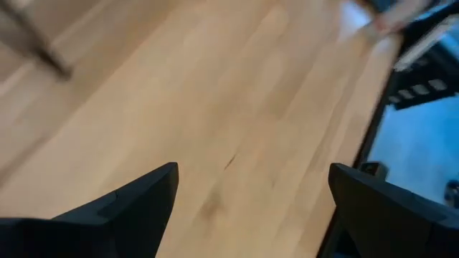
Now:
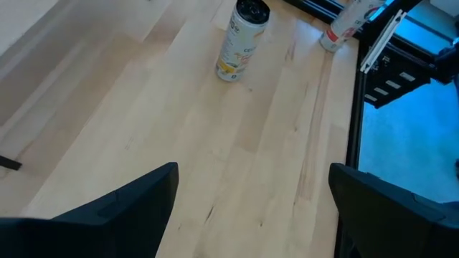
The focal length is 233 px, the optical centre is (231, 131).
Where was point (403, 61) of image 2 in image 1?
[439, 69]
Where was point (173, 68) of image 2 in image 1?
[221, 22]
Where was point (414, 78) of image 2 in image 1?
[444, 88]
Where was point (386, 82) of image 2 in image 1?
[414, 86]
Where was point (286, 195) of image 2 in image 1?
[299, 165]
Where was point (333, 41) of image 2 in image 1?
[378, 31]
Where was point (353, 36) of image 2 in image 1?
[399, 30]
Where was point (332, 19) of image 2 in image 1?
[383, 8]
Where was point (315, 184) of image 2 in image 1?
[327, 162]
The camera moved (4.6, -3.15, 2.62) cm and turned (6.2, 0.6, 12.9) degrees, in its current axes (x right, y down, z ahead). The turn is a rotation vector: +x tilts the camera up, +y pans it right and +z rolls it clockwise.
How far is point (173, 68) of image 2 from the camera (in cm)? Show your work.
Same point in image 1: (221, 22)
Lens distortion: small
Corrected for the turn = (221, 22) rotated by (-6.2, -0.6, -12.9) degrees = (199, 56)
Parallax in x = 199 - 173 = 26 px
Pixels from centre = 199 - 231 = -32 px
Depth = (focal length · move right - pixels from centre · move ahead) / parallax = (233 · 4.6 - (-32) · 2.62) / 26 = (1071.8 - (-83.84)) / 26 = 1155.64 / 26 = 44.4 cm
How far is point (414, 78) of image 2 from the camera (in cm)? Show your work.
Same point in image 1: (444, 88)
Lens distortion: small
Corrected for the turn = (444, 88) rotated by (-6.2, -0.6, -12.9) degrees = (423, 69)
Parallax in x = 423 - 414 = 9 px, too small to triangulate
Depth by eye ≈ 66.8 cm
